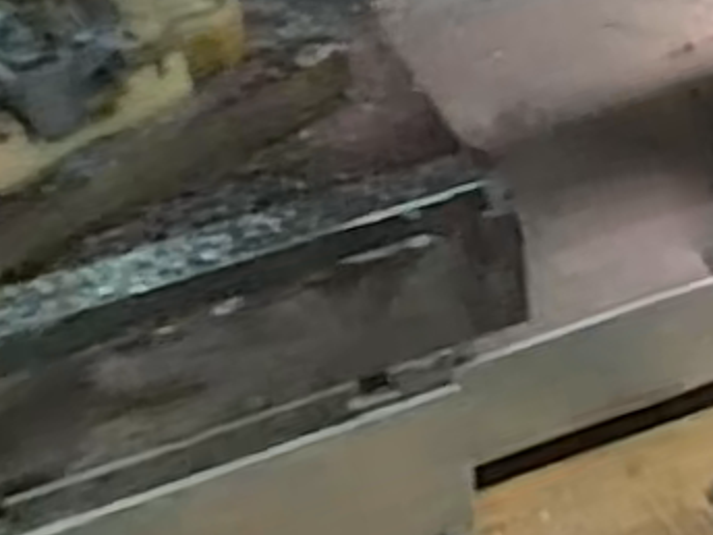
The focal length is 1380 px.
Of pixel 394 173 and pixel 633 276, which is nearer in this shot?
pixel 394 173

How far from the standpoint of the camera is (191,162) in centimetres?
50.6

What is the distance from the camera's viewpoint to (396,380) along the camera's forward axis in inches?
21.54

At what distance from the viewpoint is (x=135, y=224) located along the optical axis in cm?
49.5

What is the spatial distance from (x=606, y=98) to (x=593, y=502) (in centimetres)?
22.1

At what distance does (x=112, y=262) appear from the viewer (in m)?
0.484

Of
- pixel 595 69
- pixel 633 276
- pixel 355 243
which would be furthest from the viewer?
pixel 595 69

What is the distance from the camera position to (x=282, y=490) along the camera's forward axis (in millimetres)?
628

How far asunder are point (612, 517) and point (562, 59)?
0.870 ft

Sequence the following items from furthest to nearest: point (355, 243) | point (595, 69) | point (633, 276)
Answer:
point (595, 69) → point (633, 276) → point (355, 243)

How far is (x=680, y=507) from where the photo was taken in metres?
0.622

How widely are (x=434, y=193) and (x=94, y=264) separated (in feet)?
0.388

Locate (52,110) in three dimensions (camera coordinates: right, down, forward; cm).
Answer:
(-10.2, -5.3, 48.0)

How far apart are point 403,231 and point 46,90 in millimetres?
129

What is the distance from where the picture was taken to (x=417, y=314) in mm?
531

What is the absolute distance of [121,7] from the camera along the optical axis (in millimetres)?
523

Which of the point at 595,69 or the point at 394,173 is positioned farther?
the point at 595,69

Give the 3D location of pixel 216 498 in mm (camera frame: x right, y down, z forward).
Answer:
(-60, 100, 619)

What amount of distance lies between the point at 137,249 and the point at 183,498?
0.540ft

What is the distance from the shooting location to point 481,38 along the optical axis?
0.781 m

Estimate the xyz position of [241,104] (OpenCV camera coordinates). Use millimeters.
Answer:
(-42, -60, 514)
